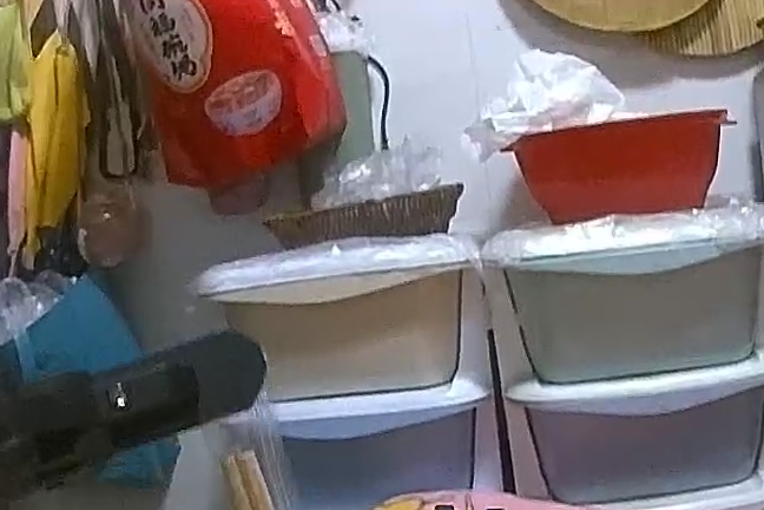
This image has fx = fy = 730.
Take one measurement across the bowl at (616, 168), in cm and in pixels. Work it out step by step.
Physical size ≈ 24.5 cm
Edge pixels: (523, 178), (718, 157)
Size in the image = √((718 − 523)² + (178 − 157)²) = 196 px
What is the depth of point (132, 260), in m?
1.151
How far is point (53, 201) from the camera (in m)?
1.041
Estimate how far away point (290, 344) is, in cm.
87.2
